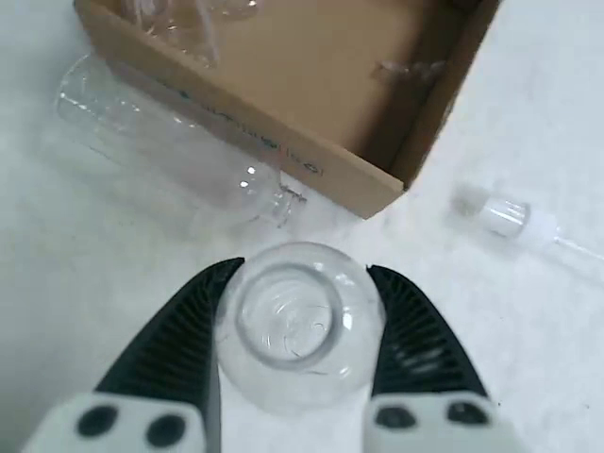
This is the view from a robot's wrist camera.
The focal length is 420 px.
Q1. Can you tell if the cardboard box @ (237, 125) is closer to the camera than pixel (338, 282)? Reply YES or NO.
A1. NO.

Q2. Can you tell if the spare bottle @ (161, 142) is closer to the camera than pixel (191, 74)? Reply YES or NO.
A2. NO.

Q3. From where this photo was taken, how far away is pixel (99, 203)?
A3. That's 20.9cm.

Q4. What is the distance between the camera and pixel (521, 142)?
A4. 25.8cm from the camera.

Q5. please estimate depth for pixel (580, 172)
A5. Around 26.0cm.

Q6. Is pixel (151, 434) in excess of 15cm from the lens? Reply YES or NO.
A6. NO.

